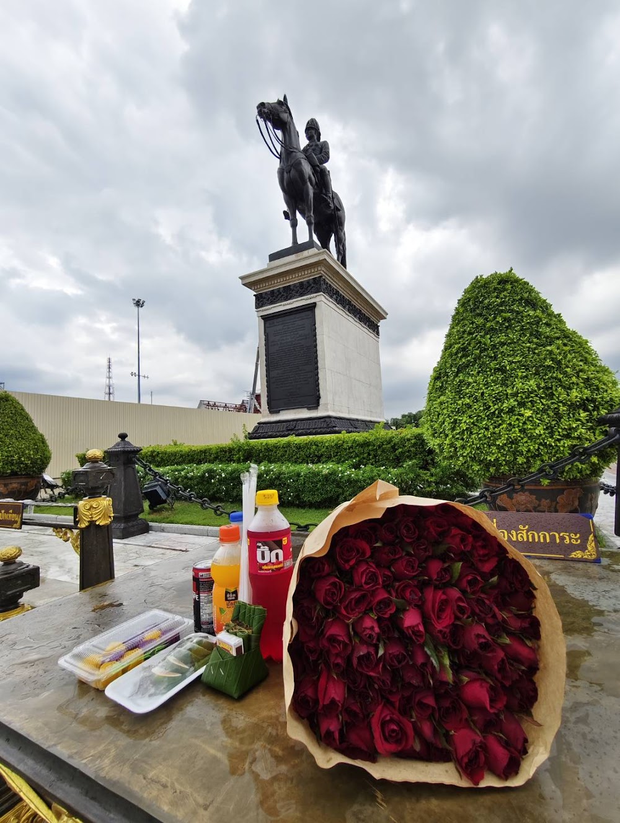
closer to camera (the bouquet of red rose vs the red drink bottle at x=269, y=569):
The bouquet of red rose.
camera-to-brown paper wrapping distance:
19.6 in.
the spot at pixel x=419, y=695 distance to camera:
18.5 in.
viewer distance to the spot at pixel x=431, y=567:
20.0 in.
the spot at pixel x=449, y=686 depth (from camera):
18.6 in.
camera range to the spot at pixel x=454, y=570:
19.9 in.
